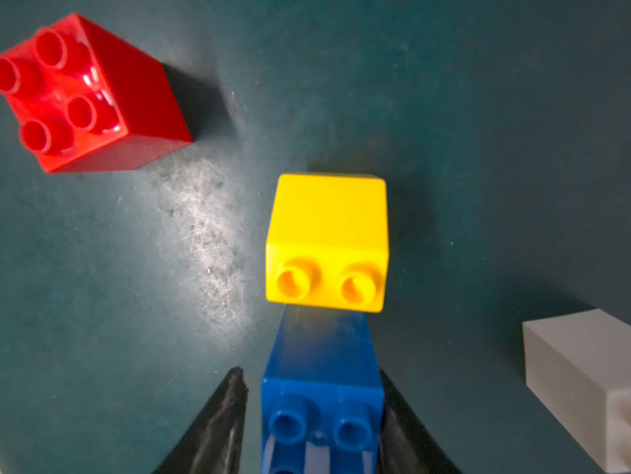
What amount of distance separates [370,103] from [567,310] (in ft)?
0.410

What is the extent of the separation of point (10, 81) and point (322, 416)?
121mm

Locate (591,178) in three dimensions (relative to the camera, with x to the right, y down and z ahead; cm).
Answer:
(11.3, -2.2, 11.8)

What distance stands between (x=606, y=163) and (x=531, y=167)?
0.028m

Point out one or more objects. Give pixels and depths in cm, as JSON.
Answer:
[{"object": "white brick", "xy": [602, 385], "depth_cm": 9.8}]

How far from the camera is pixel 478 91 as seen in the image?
0.111 meters

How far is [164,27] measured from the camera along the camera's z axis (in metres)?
0.103

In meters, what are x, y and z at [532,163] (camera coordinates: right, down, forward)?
(0.089, -0.028, 0.117)

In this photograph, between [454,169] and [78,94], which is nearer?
[78,94]

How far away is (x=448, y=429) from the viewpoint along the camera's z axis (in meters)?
0.144

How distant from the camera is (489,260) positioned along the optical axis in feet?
0.411

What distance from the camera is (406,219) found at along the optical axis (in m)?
0.121

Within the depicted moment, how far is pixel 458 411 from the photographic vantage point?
0.465 ft

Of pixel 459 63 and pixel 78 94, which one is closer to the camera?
pixel 78 94

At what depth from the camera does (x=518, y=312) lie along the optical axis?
131 millimetres

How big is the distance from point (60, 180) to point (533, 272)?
0.221 meters

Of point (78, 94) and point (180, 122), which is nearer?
point (78, 94)

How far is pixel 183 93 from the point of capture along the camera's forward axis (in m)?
0.108
